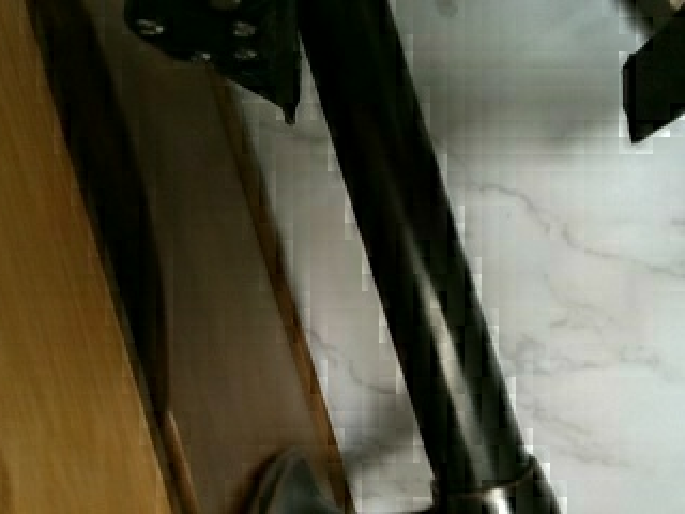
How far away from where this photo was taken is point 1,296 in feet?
0.366

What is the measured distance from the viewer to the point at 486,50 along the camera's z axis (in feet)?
0.729

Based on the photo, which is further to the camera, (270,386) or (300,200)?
(300,200)

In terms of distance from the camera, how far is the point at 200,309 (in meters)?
0.147

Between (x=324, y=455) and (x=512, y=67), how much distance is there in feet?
0.470

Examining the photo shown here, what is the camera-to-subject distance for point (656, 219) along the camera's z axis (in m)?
0.217

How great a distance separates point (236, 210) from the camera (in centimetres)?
20.0

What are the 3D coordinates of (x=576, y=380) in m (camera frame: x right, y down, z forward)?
(0.078, 0.041, 0.222)

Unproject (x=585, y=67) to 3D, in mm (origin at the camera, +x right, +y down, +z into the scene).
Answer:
(79, -62, 218)

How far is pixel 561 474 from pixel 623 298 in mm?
62

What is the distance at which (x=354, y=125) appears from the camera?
0.147 meters

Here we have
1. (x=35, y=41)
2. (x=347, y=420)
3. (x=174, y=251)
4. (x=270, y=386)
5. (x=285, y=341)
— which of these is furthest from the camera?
(x=347, y=420)

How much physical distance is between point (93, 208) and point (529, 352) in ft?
0.524

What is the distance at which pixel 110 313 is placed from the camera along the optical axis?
0.109 meters

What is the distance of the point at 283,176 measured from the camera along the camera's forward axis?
23.5 cm

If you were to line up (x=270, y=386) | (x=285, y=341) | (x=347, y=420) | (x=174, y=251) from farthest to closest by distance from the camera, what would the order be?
1. (x=347, y=420)
2. (x=285, y=341)
3. (x=270, y=386)
4. (x=174, y=251)

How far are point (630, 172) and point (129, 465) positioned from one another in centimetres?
17.9

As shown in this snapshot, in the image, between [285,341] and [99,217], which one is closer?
[99,217]

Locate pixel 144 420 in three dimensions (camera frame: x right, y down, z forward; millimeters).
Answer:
(-33, 27, 109)

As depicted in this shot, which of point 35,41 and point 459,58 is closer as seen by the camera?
point 35,41

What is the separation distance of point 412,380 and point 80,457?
71mm

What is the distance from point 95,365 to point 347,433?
13.8cm

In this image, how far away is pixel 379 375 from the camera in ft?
0.761
